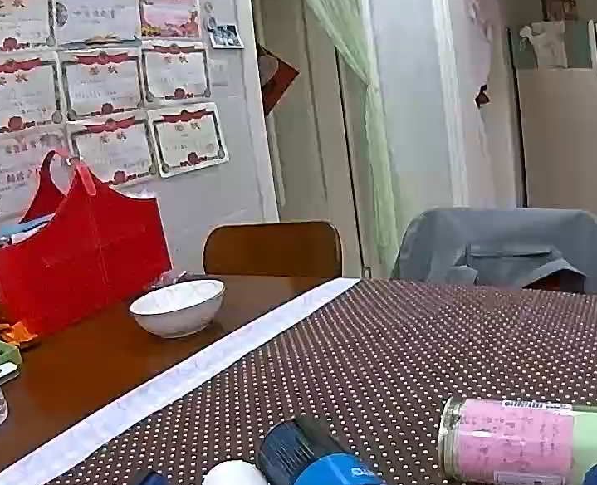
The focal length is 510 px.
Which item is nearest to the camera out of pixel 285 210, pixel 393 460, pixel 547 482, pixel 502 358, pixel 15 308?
pixel 547 482

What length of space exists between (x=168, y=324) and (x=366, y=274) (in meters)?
2.064

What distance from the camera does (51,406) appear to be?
63.7 cm

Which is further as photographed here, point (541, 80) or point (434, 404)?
point (541, 80)

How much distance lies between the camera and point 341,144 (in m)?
2.630

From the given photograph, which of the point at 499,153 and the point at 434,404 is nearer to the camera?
the point at 434,404

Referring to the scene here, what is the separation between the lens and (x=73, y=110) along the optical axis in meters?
1.246

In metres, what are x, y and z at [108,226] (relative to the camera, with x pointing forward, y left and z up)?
(1.100, 0.426, 0.047)

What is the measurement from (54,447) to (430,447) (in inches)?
16.66

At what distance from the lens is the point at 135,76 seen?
1.403m

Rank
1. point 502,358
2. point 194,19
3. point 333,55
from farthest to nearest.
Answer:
point 333,55 > point 194,19 > point 502,358

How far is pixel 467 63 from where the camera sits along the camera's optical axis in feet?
8.291

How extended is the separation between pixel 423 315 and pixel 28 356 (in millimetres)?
719

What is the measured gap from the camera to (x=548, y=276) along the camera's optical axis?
3.058 feet

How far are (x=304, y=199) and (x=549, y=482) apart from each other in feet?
8.086

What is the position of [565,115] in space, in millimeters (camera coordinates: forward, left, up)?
(3414, -1947, 1031)

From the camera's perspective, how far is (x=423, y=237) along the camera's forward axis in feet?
3.693

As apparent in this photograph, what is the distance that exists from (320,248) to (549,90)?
3.129 m

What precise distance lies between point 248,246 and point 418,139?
1.476 metres

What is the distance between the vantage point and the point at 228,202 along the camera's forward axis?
173.0 cm

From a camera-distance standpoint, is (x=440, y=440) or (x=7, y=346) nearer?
(x=440, y=440)

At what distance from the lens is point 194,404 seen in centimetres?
58.4

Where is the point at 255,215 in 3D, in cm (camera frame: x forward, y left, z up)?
(183.5, 15.4, 9.8)
